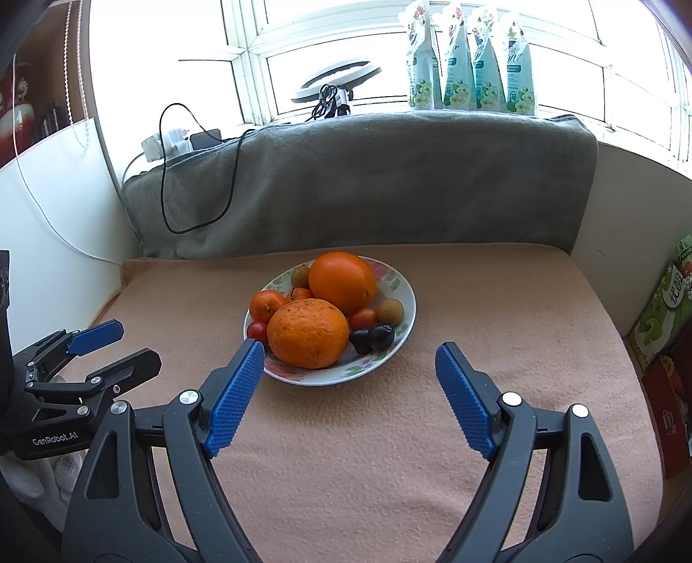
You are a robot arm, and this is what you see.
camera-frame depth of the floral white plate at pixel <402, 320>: 24.4 centimetres
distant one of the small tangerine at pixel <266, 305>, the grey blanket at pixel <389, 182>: the grey blanket
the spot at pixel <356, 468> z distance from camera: 16.1 centimetres
